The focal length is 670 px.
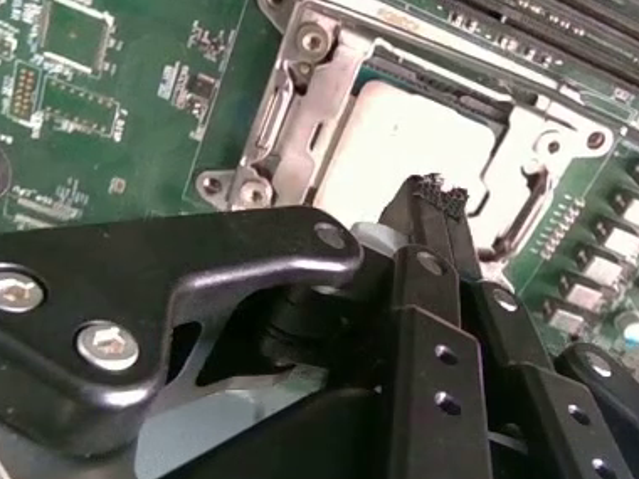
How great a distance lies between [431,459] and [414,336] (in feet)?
0.08

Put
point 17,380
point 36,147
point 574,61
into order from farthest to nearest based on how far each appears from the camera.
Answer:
point 36,147 → point 574,61 → point 17,380

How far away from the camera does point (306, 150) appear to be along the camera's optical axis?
182 mm

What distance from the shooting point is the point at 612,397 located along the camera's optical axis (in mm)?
105

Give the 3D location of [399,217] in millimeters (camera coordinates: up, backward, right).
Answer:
(5, -151, 18)

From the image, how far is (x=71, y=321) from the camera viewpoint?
0.07 meters

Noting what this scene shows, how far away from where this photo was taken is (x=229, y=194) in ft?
0.63

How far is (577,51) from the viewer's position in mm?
168

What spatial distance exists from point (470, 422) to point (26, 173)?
0.16 metres

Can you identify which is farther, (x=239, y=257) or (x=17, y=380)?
(x=239, y=257)

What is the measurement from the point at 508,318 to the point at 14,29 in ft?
0.48

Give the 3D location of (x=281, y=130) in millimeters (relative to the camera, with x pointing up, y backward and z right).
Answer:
(29, -181, -10)

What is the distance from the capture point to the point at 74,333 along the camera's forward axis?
0.238ft

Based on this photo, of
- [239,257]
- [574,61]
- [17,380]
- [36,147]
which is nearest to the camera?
[17,380]

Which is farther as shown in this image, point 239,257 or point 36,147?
point 36,147

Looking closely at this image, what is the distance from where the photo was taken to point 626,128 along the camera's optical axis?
0.586 ft

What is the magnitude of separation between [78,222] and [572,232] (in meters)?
0.15

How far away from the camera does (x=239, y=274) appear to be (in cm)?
9.5

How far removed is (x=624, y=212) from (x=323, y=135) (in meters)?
0.09

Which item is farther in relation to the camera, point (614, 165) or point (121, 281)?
point (614, 165)

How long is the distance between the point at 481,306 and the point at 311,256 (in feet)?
0.12

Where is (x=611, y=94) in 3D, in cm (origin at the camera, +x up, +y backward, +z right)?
(3.9, -17.4, 7.9)

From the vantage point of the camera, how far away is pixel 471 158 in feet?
0.58
